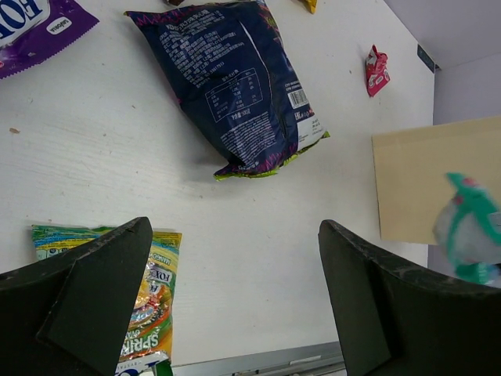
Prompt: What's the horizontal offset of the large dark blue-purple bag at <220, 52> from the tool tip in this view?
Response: 2.0 centimeters to the left

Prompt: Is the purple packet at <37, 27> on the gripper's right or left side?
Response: left

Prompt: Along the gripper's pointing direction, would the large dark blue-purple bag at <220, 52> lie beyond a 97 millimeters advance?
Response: yes

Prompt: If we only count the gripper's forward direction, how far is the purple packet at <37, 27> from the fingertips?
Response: 18.1 centimeters

